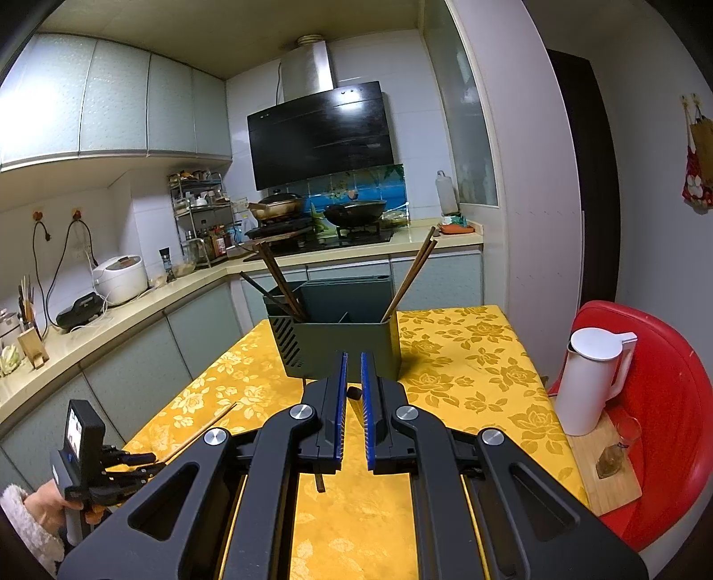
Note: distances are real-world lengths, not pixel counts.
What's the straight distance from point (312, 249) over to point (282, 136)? 0.776 m
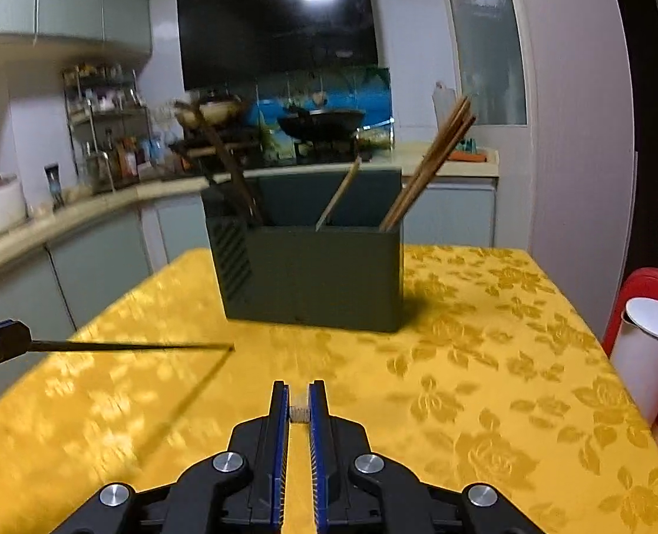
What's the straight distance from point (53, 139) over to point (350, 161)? 1.185 m
